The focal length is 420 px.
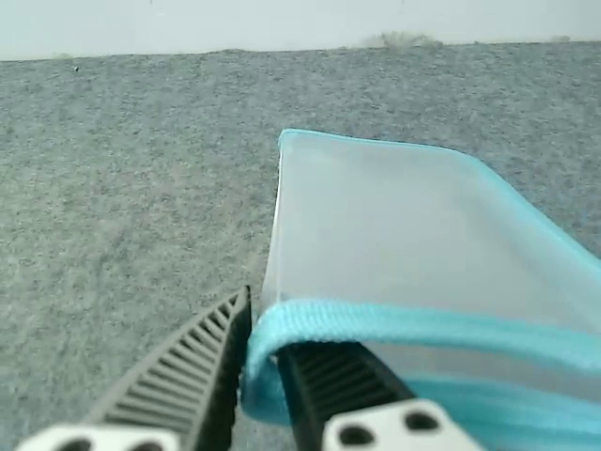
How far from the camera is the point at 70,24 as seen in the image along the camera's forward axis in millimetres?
377

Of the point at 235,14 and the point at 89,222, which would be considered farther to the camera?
the point at 235,14

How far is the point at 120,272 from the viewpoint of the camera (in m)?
0.23

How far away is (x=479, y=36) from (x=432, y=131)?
0.15 meters

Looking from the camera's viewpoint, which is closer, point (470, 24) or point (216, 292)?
point (216, 292)

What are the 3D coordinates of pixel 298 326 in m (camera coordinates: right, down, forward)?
(0.000, 0.023, 0.100)

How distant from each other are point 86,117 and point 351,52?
0.733ft

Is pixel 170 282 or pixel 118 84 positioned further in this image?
pixel 118 84

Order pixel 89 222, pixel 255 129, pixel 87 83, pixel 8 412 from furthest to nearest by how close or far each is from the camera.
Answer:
pixel 87 83 → pixel 255 129 → pixel 89 222 → pixel 8 412

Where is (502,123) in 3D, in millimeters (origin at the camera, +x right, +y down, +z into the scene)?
(144, -73, 300)

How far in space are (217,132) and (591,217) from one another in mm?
240

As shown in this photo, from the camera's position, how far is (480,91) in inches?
12.76

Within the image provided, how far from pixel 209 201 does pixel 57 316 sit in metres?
0.10

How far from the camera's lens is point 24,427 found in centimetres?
18.4

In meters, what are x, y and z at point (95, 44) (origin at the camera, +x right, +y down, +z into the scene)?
(-0.186, -0.167, 0.388)

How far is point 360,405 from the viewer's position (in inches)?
3.21

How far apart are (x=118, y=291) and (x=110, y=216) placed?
0.06 metres

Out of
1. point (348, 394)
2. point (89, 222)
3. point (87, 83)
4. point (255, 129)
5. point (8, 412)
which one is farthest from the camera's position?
point (87, 83)

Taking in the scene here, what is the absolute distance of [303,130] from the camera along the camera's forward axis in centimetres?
29.9

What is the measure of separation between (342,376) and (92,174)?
25.3 centimetres

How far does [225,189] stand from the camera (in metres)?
0.27

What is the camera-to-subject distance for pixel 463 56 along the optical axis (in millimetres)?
358

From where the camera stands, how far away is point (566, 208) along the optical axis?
0.805 feet
